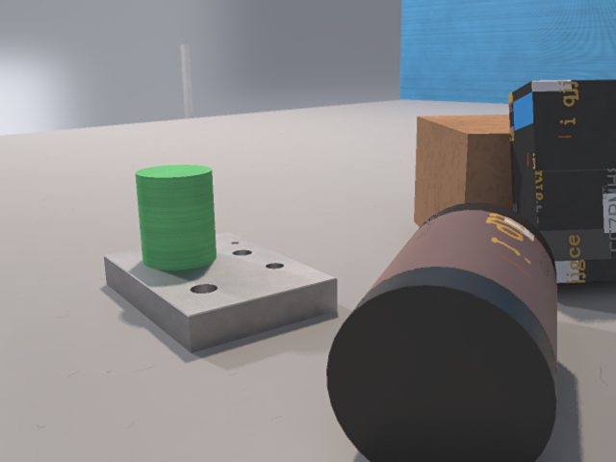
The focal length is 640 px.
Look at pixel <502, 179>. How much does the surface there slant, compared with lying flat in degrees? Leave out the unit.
90
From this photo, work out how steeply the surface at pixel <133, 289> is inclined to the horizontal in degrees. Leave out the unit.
90
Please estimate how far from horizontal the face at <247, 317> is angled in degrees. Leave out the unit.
90
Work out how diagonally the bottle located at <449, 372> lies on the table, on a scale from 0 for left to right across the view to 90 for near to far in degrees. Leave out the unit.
69
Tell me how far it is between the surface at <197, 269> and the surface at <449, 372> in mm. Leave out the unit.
171
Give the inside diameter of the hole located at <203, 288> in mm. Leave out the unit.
12
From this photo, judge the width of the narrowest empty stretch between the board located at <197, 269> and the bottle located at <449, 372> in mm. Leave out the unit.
39
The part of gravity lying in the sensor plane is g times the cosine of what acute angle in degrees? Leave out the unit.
15
